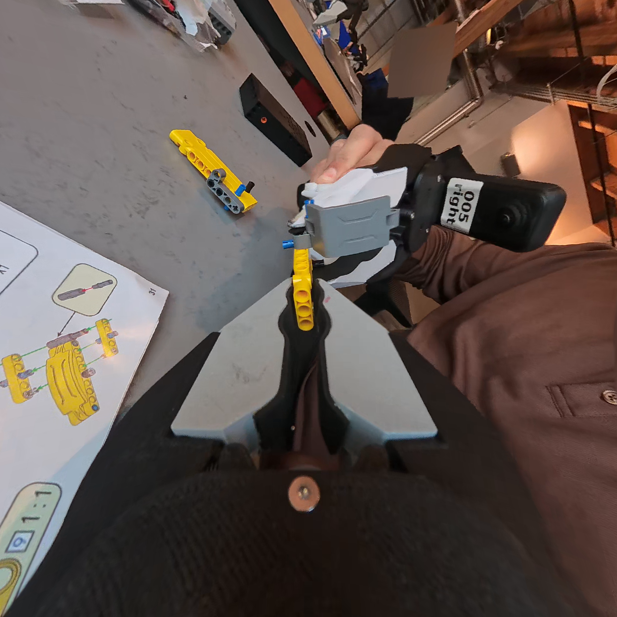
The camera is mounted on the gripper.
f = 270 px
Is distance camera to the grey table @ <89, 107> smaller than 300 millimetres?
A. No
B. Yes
B.
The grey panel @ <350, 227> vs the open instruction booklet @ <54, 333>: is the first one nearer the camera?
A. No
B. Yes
A.
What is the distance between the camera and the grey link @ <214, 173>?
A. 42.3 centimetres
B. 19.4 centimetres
B.
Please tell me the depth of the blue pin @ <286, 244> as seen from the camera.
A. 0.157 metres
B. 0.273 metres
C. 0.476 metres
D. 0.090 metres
A.
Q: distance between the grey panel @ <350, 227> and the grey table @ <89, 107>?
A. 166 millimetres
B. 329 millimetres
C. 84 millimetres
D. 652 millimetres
A.
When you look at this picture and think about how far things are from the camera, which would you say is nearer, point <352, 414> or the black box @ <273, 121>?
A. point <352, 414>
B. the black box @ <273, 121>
A.
